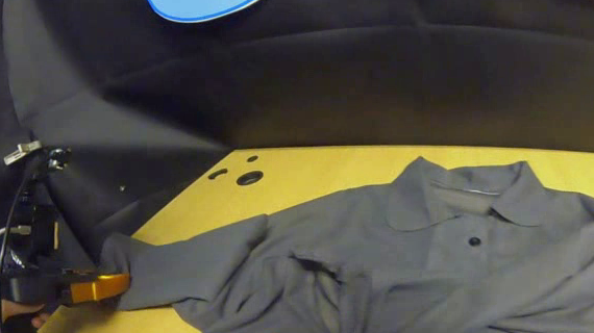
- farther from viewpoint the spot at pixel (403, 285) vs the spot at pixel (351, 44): the spot at pixel (351, 44)
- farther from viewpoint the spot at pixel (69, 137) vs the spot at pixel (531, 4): the spot at pixel (69, 137)
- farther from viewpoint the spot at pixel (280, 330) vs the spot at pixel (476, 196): the spot at pixel (476, 196)
